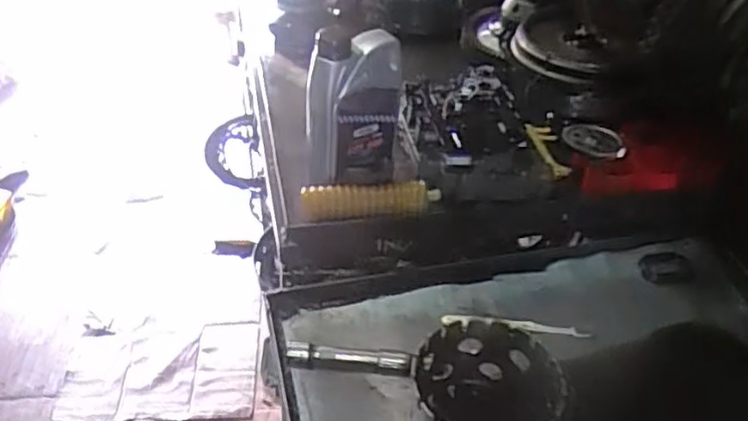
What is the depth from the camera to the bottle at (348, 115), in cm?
100.3
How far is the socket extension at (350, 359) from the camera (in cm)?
80.9
